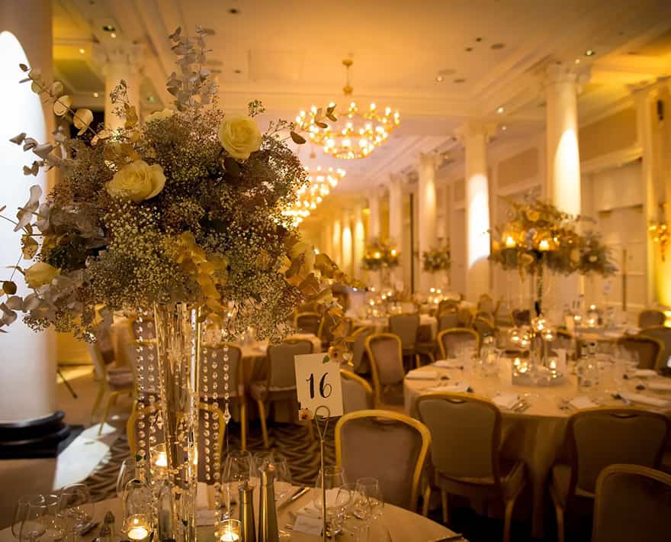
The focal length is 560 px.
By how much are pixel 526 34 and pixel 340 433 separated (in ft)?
21.8

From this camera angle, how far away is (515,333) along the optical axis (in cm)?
434

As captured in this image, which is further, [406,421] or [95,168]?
[406,421]

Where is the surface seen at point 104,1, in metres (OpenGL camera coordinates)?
(-2.53, 2.95, -6.10)

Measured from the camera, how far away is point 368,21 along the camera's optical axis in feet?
22.8

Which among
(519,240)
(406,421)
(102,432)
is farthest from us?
(102,432)

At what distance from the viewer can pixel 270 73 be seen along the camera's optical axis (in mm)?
9031

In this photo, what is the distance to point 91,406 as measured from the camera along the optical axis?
637 centimetres

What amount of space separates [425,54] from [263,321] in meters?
7.61

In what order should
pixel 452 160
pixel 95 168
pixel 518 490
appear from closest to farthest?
pixel 95 168, pixel 518 490, pixel 452 160

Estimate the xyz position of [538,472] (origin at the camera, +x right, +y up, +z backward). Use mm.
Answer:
(1195, -1186, -3266)

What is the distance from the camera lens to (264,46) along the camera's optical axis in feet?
25.8

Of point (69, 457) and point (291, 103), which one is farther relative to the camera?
point (291, 103)

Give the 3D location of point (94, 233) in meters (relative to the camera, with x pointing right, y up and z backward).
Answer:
(-0.55, 0.08, -1.27)

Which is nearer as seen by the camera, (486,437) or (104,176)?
(104,176)

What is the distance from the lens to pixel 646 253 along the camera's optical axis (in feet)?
31.1

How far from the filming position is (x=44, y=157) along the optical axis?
1.23m

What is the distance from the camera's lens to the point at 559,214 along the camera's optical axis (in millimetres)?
4457

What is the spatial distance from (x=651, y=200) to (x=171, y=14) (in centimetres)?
783

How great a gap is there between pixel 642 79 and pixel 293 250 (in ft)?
31.2

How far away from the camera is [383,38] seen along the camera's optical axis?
752 centimetres

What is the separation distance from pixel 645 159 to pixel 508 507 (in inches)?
322

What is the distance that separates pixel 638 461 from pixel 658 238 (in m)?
7.38
